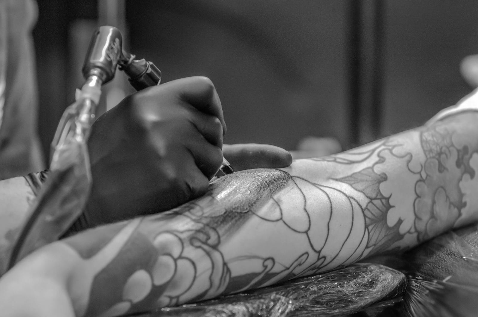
Input: Is pixel (x=71, y=249) out past 200 millimeters from the camera? Yes or no?
Output: Yes
Input: How far away does the plastic wrap located at (x=62, y=178) sit from the point where this was shot, in mm? Digits only.
Output: 327
Input: Please compute the straight-line distance between the plastic wrap located at (x=62, y=178) and pixel (x=71, y=249). Answer in mm. Digits only.
Output: 44
